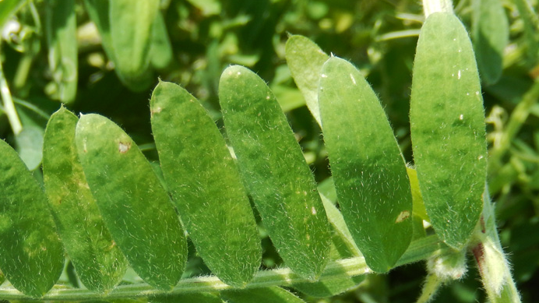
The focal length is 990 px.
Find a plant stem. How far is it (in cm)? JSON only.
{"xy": [208, 282], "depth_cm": 10.1}
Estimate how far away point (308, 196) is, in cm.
9.6
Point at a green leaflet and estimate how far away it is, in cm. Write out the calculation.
Location: (448, 129)
Edge pixels: (441, 12), (457, 248)
Apparent span = √((457 - 441)² + (248 - 12)²) = 237 px
True span ≈ 2.2 cm
Distance from the camera = focal length × true span / apparent span = 990 × 2.2 / 237 = 9.2 cm
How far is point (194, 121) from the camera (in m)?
0.092
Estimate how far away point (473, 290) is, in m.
0.146
